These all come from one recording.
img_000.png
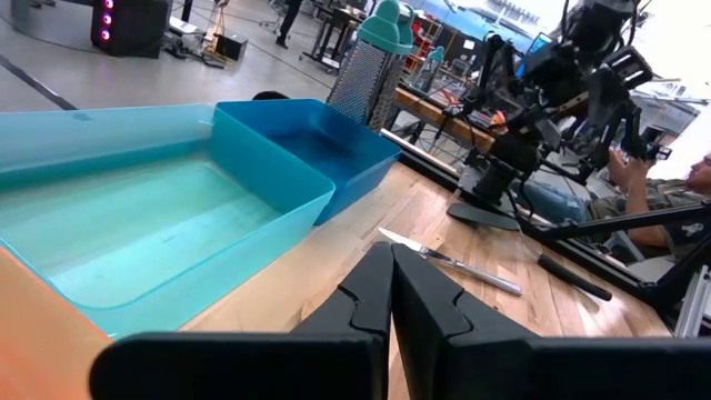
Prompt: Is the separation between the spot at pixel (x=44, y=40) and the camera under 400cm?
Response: yes

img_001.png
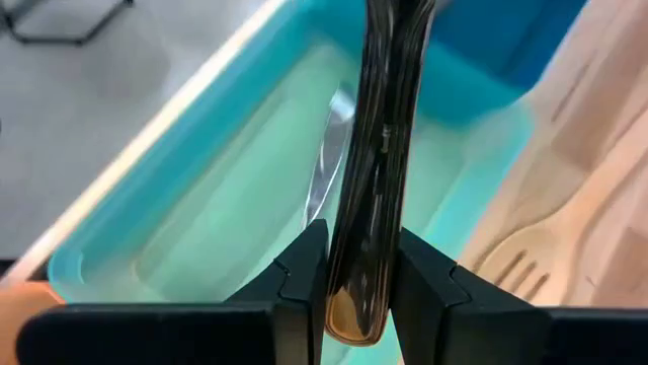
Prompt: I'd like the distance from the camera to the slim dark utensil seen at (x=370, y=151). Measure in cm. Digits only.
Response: 8.4

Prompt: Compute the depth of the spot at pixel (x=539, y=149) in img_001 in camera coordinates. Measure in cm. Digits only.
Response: 27.8

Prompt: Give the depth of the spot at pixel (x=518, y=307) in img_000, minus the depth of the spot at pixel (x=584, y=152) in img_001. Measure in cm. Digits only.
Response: 13.1

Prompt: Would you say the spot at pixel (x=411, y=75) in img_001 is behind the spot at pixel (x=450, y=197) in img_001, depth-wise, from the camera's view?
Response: no

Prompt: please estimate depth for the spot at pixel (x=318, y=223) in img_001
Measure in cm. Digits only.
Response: 10.3

